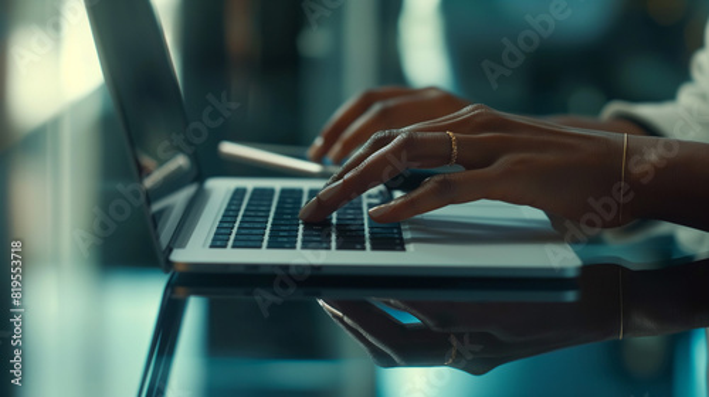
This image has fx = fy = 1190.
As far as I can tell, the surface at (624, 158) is 0.67 meters from the camera.
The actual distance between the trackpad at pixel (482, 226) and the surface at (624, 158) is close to 0.09 meters.
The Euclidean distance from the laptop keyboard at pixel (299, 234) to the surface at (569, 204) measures 0.15 meters.
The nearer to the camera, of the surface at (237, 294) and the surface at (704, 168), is the surface at (237, 294).
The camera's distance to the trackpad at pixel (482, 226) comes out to 0.65 meters.
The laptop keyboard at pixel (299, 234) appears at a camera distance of 0.63 meters.
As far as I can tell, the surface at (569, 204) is 0.66 meters from the camera.
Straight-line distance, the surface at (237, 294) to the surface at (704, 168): 0.28 meters.
